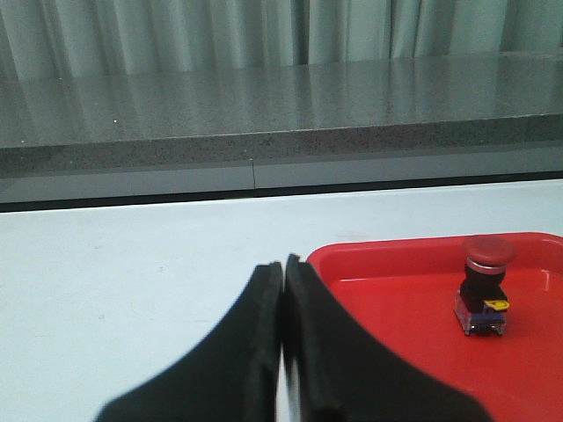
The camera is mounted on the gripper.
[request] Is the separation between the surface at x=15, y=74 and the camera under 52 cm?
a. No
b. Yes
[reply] a
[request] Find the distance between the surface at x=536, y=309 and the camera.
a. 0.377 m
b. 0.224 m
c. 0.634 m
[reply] a
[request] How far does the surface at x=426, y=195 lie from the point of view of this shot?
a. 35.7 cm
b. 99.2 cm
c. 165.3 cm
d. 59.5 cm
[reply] d
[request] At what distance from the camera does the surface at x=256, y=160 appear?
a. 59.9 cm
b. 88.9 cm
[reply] a
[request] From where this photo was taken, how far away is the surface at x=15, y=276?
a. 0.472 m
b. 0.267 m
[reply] a
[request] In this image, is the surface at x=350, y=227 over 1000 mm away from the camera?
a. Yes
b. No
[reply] b
